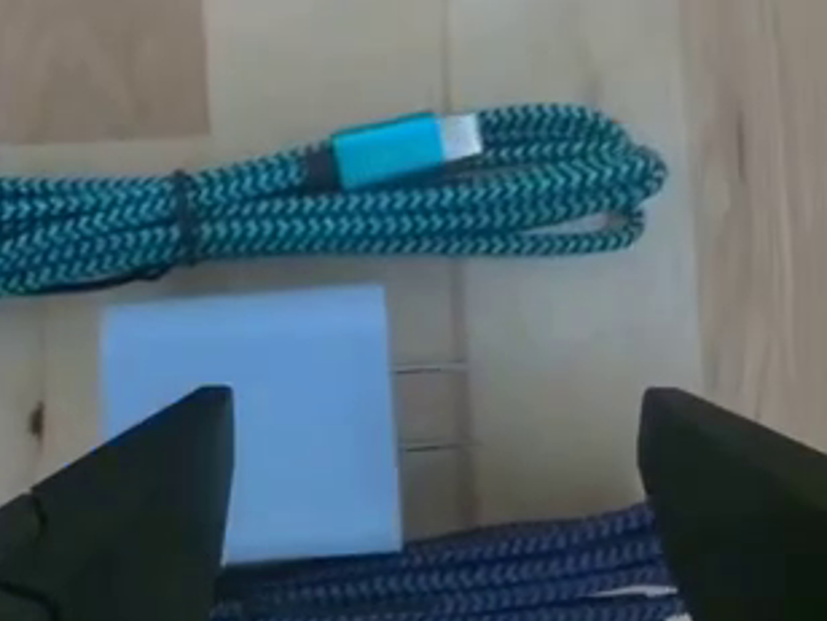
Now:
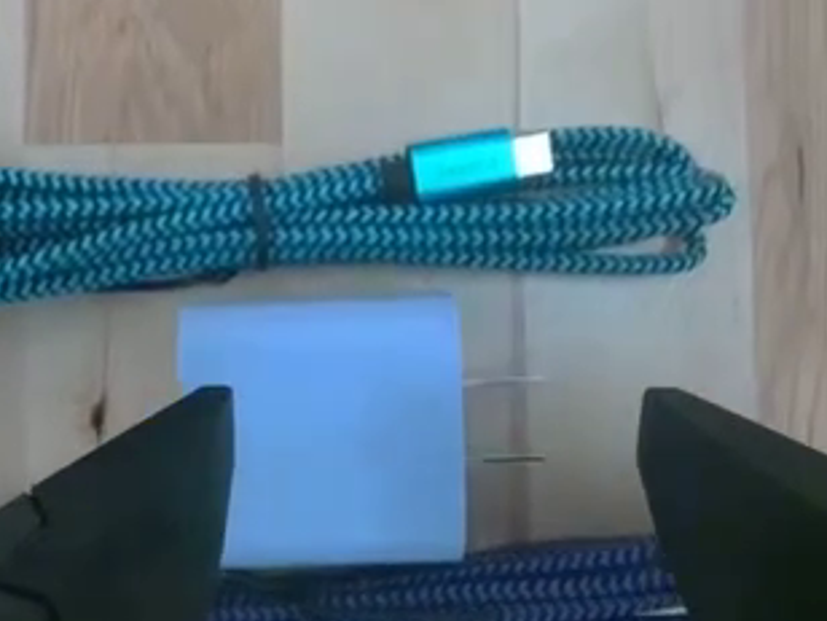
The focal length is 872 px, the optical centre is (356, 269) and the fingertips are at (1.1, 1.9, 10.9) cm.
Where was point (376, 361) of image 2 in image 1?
[300, 354]
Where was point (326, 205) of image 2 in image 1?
[251, 198]
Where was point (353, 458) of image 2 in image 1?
[290, 452]
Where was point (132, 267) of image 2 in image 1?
[57, 269]
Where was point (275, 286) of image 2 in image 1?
[201, 281]
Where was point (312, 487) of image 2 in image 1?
[243, 484]
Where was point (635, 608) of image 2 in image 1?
[577, 591]
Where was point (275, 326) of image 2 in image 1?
[204, 322]
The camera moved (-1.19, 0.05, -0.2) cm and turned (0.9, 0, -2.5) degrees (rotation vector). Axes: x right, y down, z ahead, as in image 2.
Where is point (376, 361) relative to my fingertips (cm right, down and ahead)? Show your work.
In image 1: (300, 354)
Lens distortion: small
Corrected for the turn = (300, 354) rotated by (-0.9, 0, 2.5) degrees = (296, 365)
Shift in x = 296 - 376 = -80 px
Pixels from centre = 296 - 356 = -60 px
Depth = (focal length · move right - pixels from centre · move ahead) / shift = (872 · (-1.19) - (-60) · (-0.2)) / (-80) = (-1037.68 - 12) / (-80) = -1049.68 / (-80) = 13.1 cm
Right of the camera = (x - centre x) · depth / focal length = (376 - 356) · 13.1 / 872 = 0.3 cm
Down from the camera = (y - centre y) · depth / focal length = (361 - 269) · 13.1 / 872 = 1.4 cm
From the fingertips = (right, down, depth) - fingertips = (0.3, 1.4, 13.1) - (1.1, 1.9, 10.9) = (-0.8, -0.5, 2.2) cm
Between the fingers? no
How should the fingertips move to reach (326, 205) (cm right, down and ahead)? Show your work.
In image 1: (251, 198)
Lens distortion: small
Corrected for the turn = (251, 198) rotated by (-0.9, 0, 2.5) degrees = (254, 207)
Shift in x = 254 - 326 = -72 px
Pixels from centre = 254 - 356 = -102 px
Depth = (focal length · move right - pixels from centre · move ahead) / shift = (872 · (-1.19) - (-102) · (-0.2)) / (-72) = (-1037.68 - 20.4) / (-72) = -1058.08 / (-72) = 14.7 cm
Right of the camera = (x - centre x) · depth / focal length = (326 - 356) · 14.7 / 872 = -0.5 cm
Down from the camera = (y - centre y) · depth / focal length = (205 - 269) · 14.7 / 872 = -1.1 cm
From the fingertips = (right, down, depth) - fingertips = (-0.5, -1.1, 14.7) - (1.1, 1.9, 10.9) = (-1.6, -3.0, 3.8) cm
Between the fingers? no
